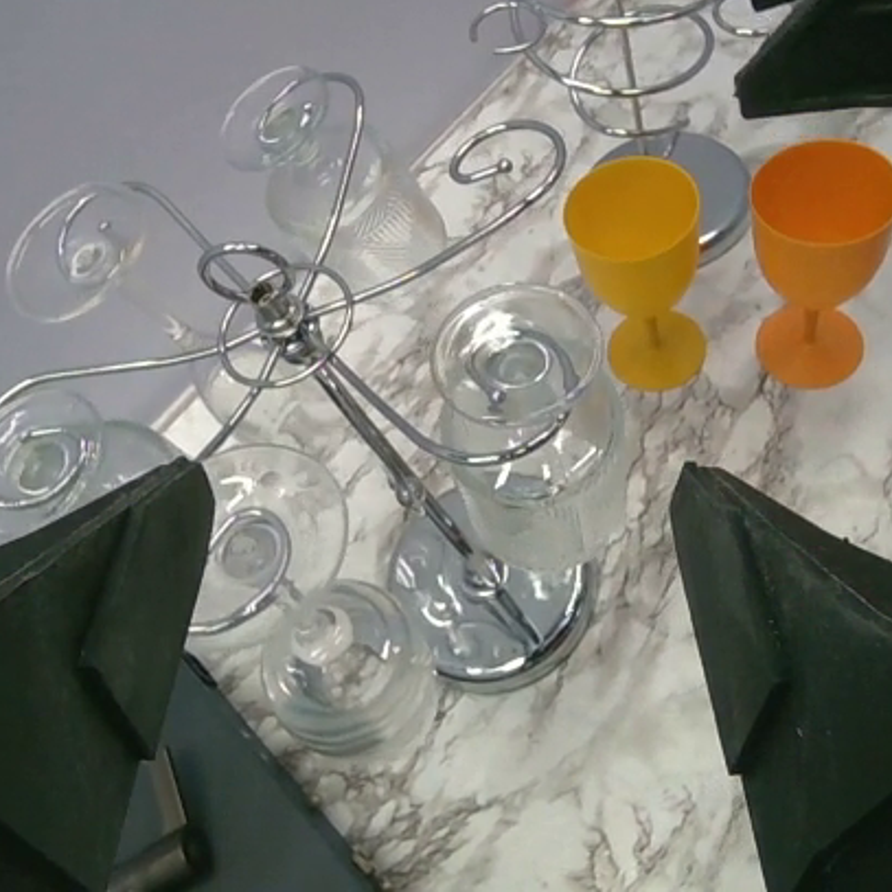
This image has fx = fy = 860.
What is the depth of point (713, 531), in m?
0.13
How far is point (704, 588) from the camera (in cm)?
13.3
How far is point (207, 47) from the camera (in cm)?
64.1
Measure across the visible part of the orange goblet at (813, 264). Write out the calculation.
Real size ≈ 6.6 cm
Endpoints: (761, 264), (879, 264)
Apparent size = 879 - 761 = 118 px
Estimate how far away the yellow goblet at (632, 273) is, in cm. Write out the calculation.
Real size ≈ 7.0 cm
Endpoints: (585, 276), (696, 270)
Apparent size = √((696 - 585)² + (276 - 270)²) = 111 px
Depth = focal length · real size / apparent size = 860 · 7.0 / 111 = 54.2 cm
